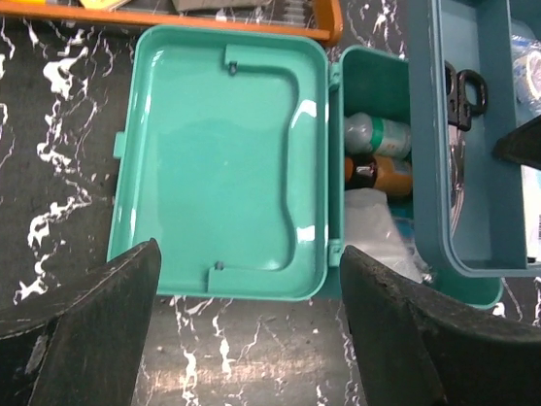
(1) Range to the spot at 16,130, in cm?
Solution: about 33.0 centimetres
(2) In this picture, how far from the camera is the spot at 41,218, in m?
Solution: about 0.323 metres
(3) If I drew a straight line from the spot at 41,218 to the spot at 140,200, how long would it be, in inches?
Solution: about 4.2 inches
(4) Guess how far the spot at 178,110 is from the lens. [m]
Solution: about 0.313 metres
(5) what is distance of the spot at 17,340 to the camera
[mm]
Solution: about 59 millimetres
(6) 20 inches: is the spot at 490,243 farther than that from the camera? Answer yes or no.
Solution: no
